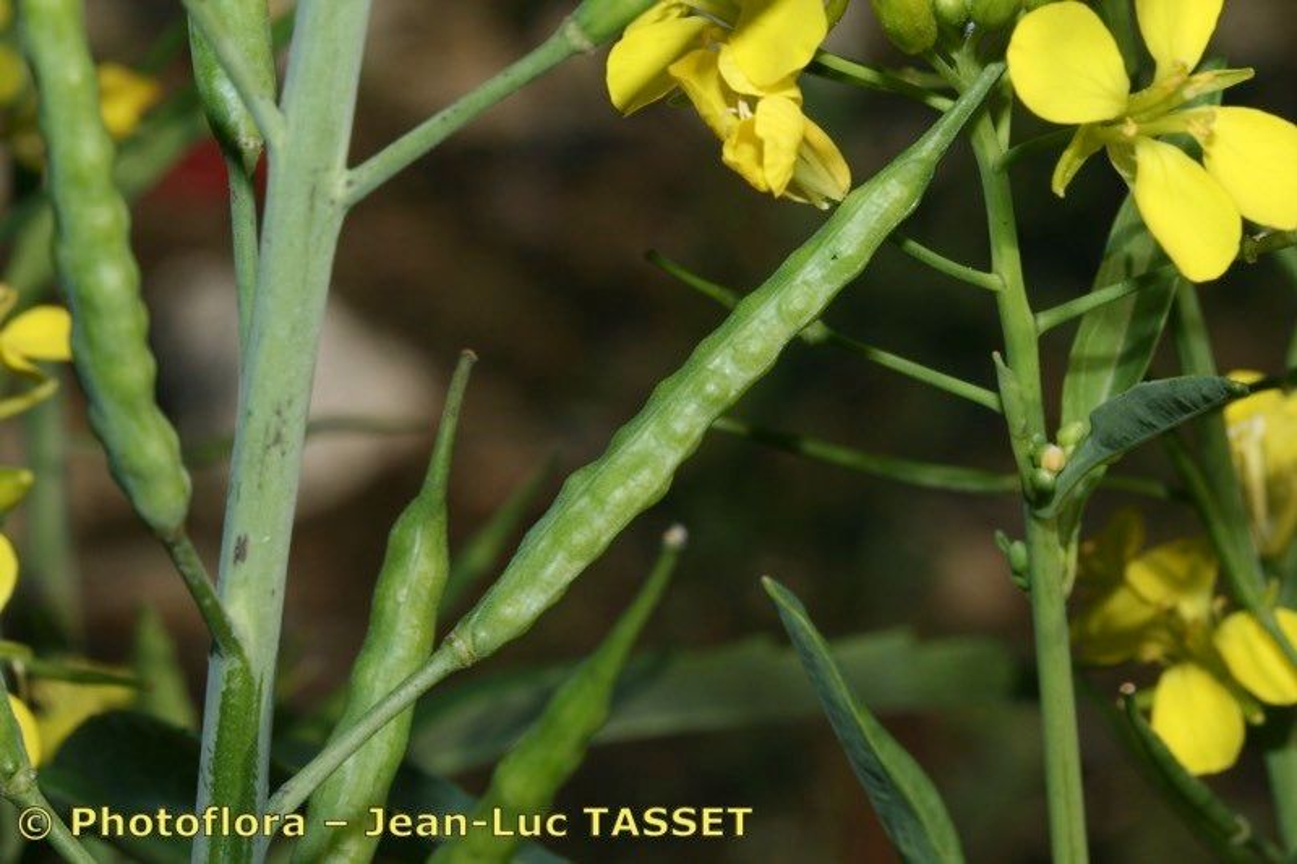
<question>Please estimate the real-world length of the long slender seed pod at (663, 428), taking its longest visible dimension. No need to be exact.</question>
<answer>approx. 6 centimeters</answer>
<question>Camera-to-green foliage at (1143, 420) range? No need to be exact.</question>
<answer>approx. 16 centimeters</answer>
<question>Please tell me whether the blurry green leaf at (710, 694) or the long slender seed pod at (663, 428) is farther from the camera.</question>
<answer>the blurry green leaf</answer>
